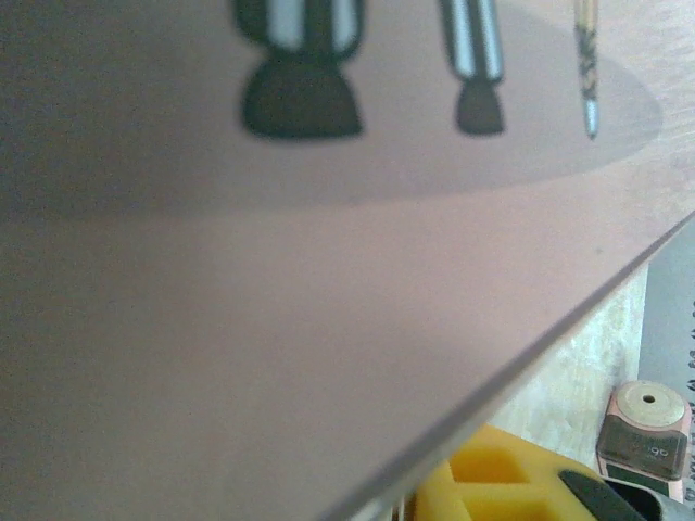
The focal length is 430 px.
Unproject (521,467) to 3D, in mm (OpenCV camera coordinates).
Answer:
(27, 30, 63)

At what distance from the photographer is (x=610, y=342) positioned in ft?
1.240

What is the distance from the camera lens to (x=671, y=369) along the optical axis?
50.6cm

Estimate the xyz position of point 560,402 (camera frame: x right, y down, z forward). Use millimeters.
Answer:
(151, 94, 290)

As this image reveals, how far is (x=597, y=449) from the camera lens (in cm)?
35.6

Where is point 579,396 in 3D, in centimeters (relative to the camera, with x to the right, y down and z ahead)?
(18.0, 10.0, 31.9)

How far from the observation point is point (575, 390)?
0.312m

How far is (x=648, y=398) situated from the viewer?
0.366m

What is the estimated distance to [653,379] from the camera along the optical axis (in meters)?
0.514

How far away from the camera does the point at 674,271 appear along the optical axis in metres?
0.529

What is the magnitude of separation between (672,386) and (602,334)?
0.793 feet

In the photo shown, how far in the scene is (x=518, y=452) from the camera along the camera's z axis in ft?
0.223

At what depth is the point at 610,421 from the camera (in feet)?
1.202
